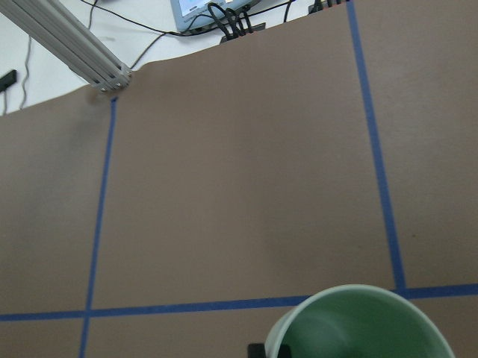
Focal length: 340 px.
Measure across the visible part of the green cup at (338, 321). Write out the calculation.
Physical size ≈ 7.9 cm
Opposite edges: (278, 321), (430, 321)
Size in the image = 430 − 278 = 152 px
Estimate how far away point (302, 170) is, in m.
0.423
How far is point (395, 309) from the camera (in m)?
0.189
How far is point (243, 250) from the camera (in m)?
0.407
